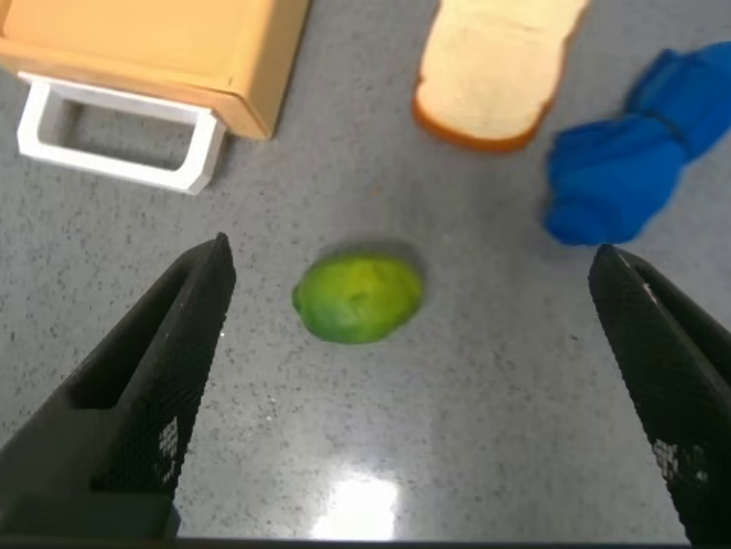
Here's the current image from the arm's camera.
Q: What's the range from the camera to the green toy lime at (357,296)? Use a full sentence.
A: The distance between the camera and the green toy lime at (357,296) comes out to 0.312 meters.
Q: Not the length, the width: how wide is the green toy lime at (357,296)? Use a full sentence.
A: Side to side, the width of the green toy lime at (357,296) is about 0.058 meters.
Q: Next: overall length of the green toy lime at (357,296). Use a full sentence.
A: Physically, the green toy lime at (357,296) is about 0.087 meters in length.
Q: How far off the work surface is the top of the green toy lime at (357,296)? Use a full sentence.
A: The top of the green toy lime at (357,296) is 0.060 meters above the work surface.
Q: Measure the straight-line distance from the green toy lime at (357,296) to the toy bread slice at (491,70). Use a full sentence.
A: The actual distance between the green toy lime at (357,296) and the toy bread slice at (491,70) is close to 0.200 meters.
